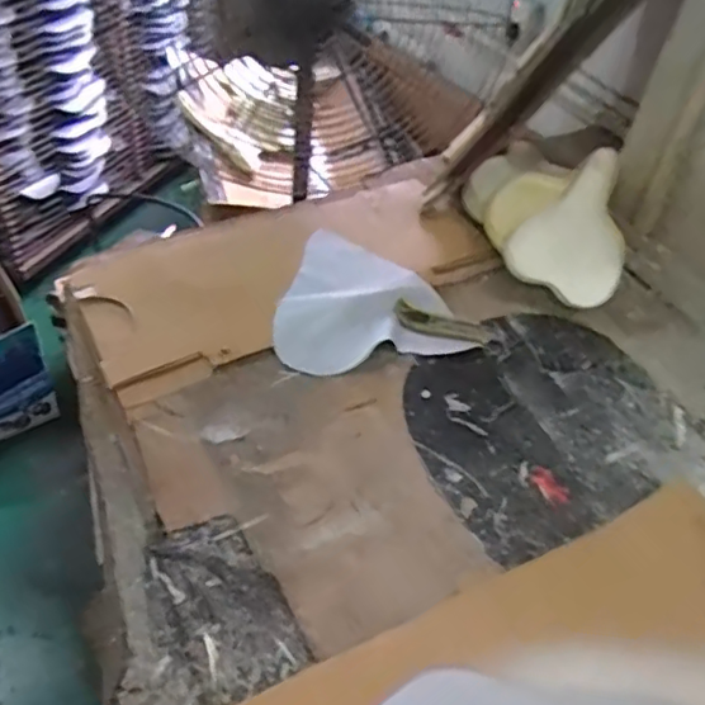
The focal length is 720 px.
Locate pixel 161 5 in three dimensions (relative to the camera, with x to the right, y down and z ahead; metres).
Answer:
(-0.626, -1.137, 2.372)

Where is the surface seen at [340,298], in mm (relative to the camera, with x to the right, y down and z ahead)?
(-17, -77, 1032)

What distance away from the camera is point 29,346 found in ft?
5.58

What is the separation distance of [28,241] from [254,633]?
6.055ft

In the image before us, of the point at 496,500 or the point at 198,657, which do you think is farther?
the point at 496,500

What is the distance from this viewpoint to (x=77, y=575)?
1.53 meters

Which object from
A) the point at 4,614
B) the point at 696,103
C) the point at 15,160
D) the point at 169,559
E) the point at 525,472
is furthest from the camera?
the point at 15,160

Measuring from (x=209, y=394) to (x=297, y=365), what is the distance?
12.3 centimetres

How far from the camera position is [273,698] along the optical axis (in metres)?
0.69

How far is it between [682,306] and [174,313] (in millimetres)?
747

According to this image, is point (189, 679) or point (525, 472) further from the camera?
point (525, 472)

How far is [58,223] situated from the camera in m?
2.29

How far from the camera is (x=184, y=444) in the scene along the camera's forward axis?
887 mm

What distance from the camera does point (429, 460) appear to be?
0.88m

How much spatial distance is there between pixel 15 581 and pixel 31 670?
0.24m

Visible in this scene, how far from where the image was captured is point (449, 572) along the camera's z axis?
77.6 cm

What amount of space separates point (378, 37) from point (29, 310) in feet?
4.48

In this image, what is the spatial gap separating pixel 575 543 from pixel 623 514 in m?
0.07

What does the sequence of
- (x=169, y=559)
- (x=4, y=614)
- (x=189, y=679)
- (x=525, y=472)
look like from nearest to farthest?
(x=189, y=679) < (x=169, y=559) < (x=525, y=472) < (x=4, y=614)

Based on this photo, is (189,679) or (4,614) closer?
(189,679)

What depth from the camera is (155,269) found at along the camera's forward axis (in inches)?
43.13

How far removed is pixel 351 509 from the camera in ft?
2.70

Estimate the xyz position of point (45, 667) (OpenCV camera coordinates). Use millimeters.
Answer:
(-593, 608, 1395)
